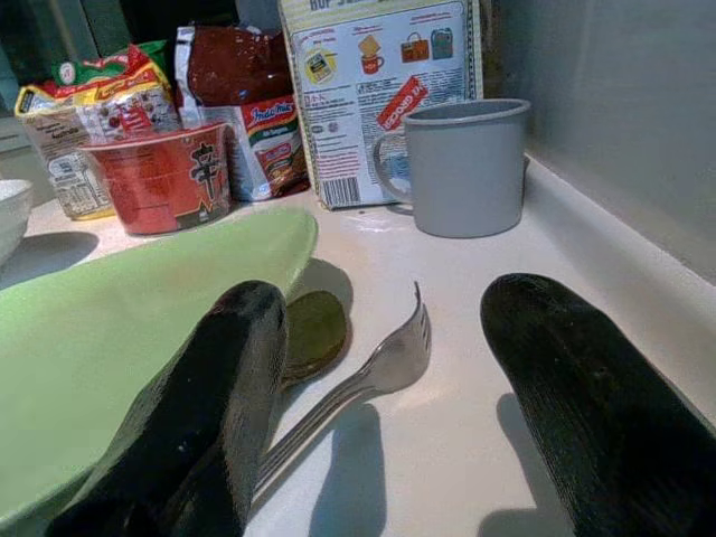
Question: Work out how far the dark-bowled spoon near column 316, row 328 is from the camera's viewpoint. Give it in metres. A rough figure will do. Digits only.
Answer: 0.21

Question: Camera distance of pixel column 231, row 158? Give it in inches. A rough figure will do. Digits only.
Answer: 18

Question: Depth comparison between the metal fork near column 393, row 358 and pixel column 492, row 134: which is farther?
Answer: pixel column 492, row 134

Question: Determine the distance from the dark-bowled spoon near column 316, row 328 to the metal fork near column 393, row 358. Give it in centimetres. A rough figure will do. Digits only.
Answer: 5

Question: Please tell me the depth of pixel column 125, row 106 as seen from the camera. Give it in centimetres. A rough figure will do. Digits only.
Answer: 45

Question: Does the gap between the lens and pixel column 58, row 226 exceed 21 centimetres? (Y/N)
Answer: Y

